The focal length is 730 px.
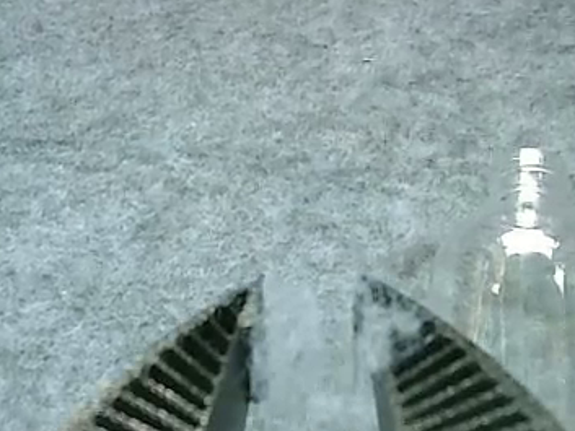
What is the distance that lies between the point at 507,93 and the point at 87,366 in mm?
139

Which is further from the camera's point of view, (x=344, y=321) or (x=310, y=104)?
(x=310, y=104)

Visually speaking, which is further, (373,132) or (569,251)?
(373,132)

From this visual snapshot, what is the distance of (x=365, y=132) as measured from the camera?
0.699 ft

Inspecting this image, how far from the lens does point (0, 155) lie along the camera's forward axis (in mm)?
227

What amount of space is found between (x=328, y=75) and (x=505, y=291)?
8.6cm

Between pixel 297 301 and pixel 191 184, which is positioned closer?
pixel 297 301

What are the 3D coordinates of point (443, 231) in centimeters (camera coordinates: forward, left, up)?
(19.4, -4.1, -0.4)

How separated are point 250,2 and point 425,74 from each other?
67 mm

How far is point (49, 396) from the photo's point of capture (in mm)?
186

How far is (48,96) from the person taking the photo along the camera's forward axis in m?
0.237

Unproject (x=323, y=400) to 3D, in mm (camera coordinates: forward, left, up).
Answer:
(176, -9, -44)

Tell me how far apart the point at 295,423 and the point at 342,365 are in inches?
0.70

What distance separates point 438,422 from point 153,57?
0.176m

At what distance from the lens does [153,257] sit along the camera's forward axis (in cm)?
20.2

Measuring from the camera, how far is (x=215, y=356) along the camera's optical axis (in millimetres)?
109

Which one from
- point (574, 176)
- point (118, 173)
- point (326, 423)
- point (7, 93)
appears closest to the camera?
point (326, 423)

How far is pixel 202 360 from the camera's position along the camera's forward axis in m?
0.110

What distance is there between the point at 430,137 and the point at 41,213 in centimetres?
11.4

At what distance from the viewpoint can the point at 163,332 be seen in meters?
0.190

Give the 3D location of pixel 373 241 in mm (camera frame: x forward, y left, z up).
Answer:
(195, -23, -7)

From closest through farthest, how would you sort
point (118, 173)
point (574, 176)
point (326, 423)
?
point (326, 423) < point (574, 176) < point (118, 173)

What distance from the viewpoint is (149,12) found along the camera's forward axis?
0.250 m
